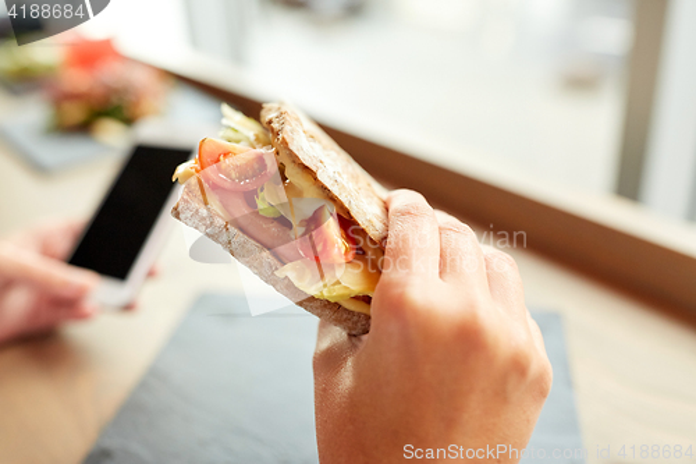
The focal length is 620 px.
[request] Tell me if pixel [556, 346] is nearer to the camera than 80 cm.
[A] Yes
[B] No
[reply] A
